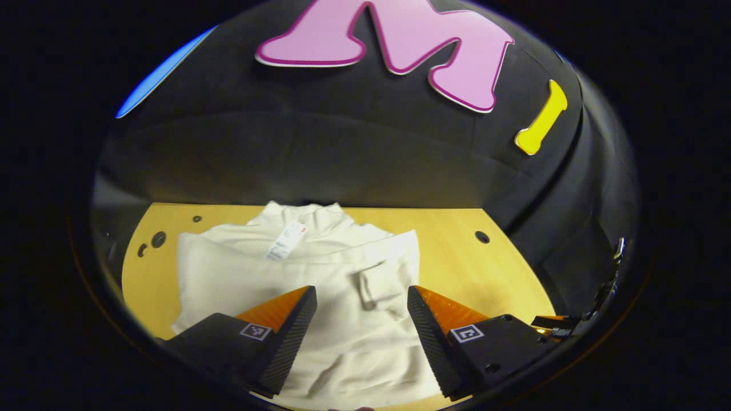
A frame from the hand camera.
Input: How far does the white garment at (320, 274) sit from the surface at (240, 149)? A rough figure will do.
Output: approx. 25cm
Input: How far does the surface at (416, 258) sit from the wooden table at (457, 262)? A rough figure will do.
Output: approx. 10cm
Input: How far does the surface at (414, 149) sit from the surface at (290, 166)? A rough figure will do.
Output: approx. 20cm
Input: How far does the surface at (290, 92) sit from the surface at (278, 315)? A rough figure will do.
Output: approx. 25cm
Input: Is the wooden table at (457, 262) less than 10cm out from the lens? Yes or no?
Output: no
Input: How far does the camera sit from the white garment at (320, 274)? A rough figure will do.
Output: approx. 27cm
